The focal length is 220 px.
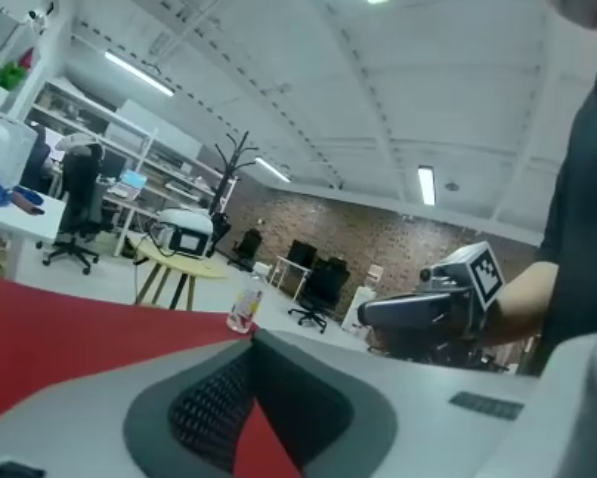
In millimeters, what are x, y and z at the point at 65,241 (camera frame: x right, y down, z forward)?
(-2436, 77, 1586)

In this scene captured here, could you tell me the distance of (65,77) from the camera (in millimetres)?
2126

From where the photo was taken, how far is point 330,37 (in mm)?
1543

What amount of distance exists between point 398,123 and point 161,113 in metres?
4.42

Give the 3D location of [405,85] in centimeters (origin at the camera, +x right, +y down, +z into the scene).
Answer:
(117.7, -155.0, 198.5)

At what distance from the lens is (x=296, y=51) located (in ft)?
6.36

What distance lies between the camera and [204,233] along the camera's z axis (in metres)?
1.27

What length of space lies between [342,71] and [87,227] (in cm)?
291.5

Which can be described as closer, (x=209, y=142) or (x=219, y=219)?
(x=219, y=219)

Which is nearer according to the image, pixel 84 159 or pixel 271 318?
pixel 84 159

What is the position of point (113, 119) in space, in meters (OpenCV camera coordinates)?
(-2.871, -1.918, 2.473)

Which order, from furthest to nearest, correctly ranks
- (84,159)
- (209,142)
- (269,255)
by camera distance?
(269,255)
(209,142)
(84,159)

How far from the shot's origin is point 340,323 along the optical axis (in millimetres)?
4382

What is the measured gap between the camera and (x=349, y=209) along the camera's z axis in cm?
501.7

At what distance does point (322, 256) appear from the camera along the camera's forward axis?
4992 millimetres

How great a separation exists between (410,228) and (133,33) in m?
5.69

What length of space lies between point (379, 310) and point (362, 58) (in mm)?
2485

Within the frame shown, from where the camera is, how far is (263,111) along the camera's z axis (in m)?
3.03

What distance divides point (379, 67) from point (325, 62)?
56.0 cm

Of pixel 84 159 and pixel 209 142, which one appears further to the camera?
pixel 209 142

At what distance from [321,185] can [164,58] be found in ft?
13.91

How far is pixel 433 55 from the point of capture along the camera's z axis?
1.52 metres

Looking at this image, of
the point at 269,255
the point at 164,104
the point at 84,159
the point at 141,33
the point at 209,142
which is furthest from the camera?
the point at 269,255
